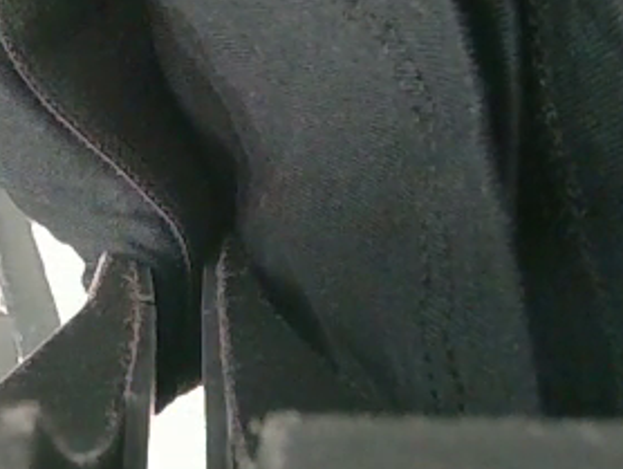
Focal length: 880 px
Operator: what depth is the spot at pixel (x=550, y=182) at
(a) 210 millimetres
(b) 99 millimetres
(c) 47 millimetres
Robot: b
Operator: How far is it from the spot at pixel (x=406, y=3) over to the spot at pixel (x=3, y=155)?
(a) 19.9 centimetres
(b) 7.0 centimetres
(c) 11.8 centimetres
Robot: b
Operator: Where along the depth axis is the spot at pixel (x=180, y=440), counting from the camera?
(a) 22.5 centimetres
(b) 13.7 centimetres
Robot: a
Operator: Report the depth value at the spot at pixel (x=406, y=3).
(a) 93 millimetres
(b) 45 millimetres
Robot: a
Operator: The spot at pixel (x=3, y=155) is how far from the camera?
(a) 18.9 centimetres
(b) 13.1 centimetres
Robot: b
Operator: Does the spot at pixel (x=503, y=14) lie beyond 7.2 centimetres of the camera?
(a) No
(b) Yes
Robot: b
